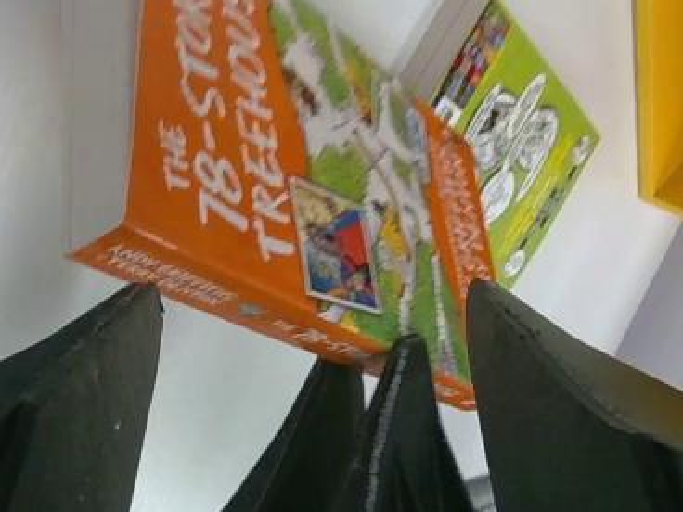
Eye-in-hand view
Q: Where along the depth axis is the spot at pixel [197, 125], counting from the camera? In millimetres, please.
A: Somewhere near 182 mm.
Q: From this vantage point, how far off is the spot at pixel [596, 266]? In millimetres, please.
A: About 678 mm.
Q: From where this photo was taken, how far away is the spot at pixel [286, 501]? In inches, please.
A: It's about 8.9 in away.
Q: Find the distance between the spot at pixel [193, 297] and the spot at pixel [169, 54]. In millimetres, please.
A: Around 63 mm, point to point.
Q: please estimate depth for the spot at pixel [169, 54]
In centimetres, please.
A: Its depth is about 18.2 cm.
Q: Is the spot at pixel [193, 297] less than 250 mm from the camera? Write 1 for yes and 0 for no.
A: 1
